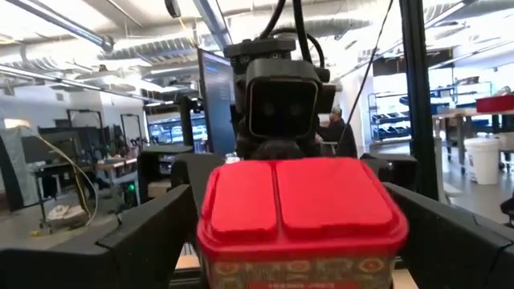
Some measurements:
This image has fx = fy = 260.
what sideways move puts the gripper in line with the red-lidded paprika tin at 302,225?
3mm to the right.

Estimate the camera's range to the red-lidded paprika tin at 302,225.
76mm.

